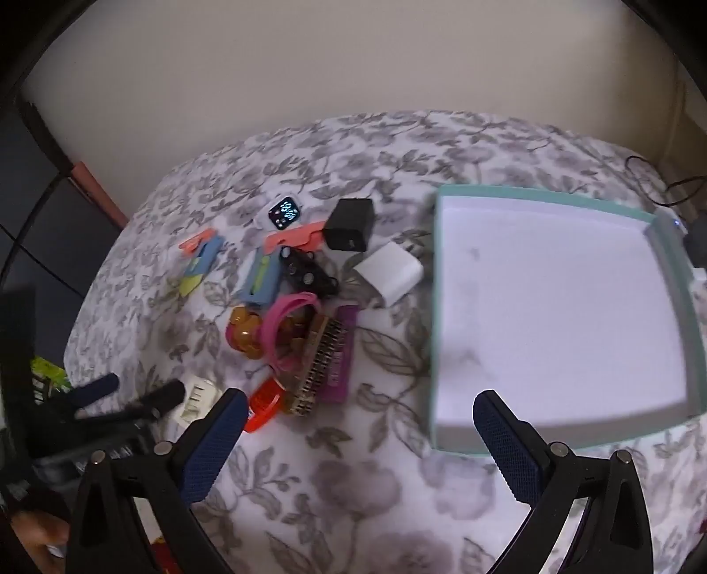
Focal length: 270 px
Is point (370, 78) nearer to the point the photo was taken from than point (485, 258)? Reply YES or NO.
NO.
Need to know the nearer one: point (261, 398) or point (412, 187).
point (261, 398)
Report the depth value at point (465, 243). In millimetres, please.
233
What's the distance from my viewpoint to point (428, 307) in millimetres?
218
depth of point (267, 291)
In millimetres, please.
250
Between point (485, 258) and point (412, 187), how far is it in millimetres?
118
